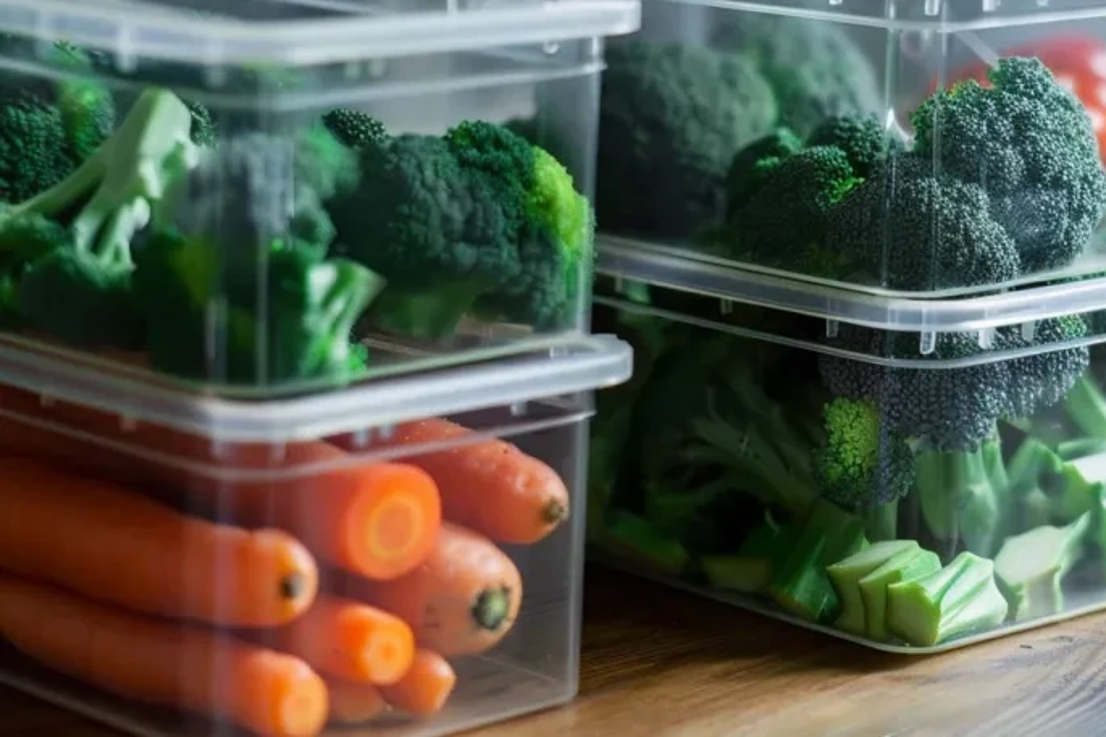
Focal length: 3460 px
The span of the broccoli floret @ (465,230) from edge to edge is 6 cm.
